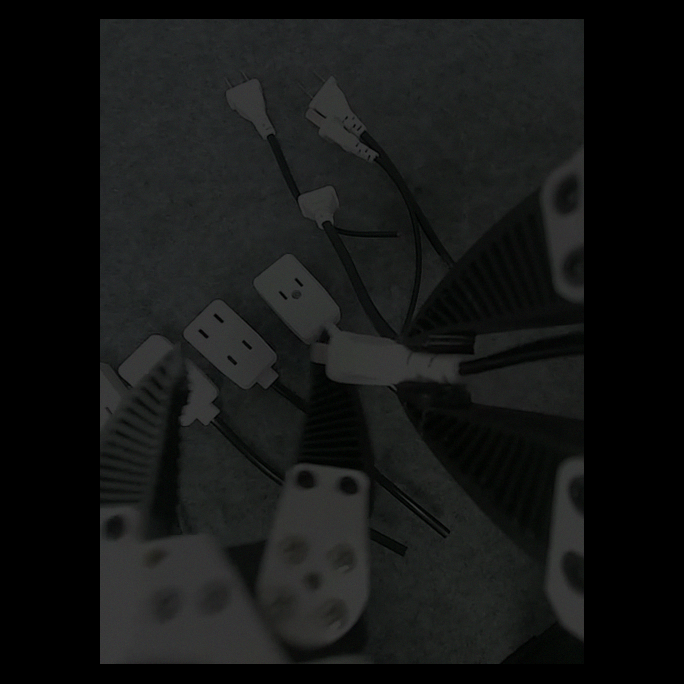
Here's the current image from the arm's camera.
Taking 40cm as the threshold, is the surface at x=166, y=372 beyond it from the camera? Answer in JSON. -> {"estimate": false}
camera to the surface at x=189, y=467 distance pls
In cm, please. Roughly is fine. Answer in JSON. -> {"estimate_cm": 26}
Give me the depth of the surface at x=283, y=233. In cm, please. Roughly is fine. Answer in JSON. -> {"estimate_cm": 29}
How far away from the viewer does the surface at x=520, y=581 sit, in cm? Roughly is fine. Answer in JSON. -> {"estimate_cm": 25}
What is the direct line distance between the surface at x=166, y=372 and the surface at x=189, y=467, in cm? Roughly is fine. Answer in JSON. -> {"estimate_cm": 14}
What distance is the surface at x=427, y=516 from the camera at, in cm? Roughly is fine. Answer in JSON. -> {"estimate_cm": 24}
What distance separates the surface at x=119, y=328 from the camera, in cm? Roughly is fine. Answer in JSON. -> {"estimate_cm": 28}
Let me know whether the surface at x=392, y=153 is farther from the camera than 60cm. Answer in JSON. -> {"estimate": false}
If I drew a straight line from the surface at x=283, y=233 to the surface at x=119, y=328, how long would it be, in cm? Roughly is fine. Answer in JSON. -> {"estimate_cm": 12}
